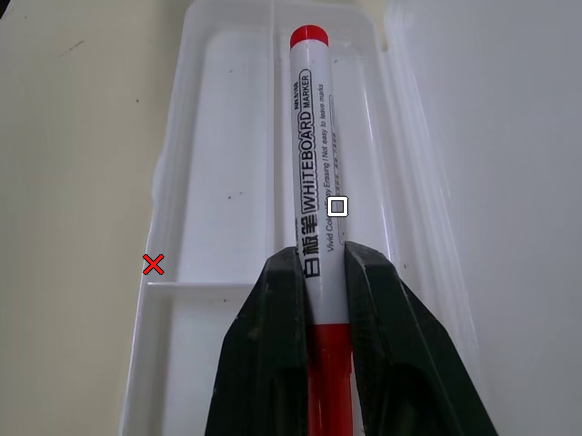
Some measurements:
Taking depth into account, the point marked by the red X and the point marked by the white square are 0.075 m apart.
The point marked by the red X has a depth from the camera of 0.133 m.
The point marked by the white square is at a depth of 0.098 m.
